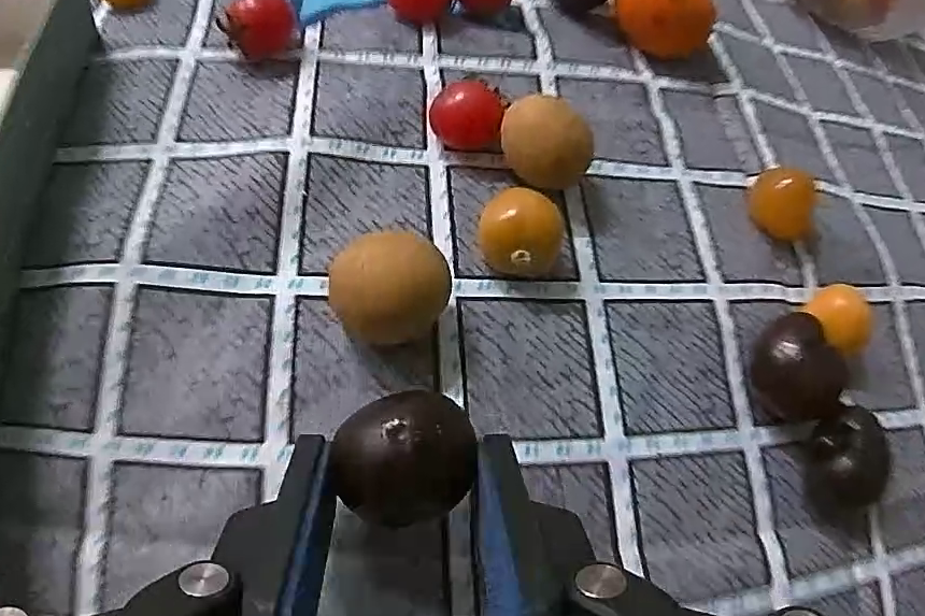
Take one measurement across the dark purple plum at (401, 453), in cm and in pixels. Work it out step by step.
True span ≈ 2.4 cm
Endpoints: (382, 396), (424, 522)
Span in pixels = sqrt((424 - 382)^2 + (522 - 396)^2) = 133 px
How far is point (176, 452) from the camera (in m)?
0.135
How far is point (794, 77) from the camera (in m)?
0.235
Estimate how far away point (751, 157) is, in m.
0.203
